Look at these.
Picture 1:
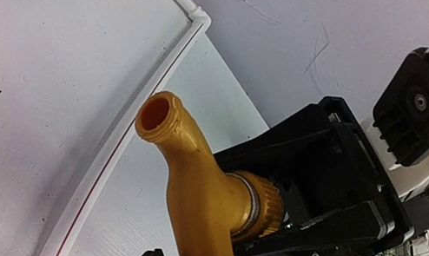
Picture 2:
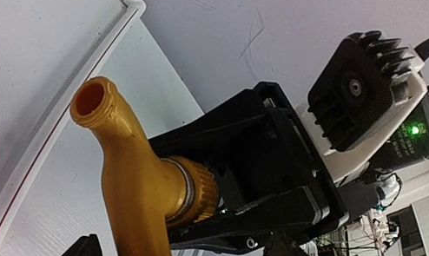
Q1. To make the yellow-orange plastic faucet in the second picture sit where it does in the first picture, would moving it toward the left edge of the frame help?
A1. no

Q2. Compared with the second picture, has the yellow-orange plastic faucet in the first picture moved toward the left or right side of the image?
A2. right

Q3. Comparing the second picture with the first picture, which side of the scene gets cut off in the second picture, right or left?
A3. left

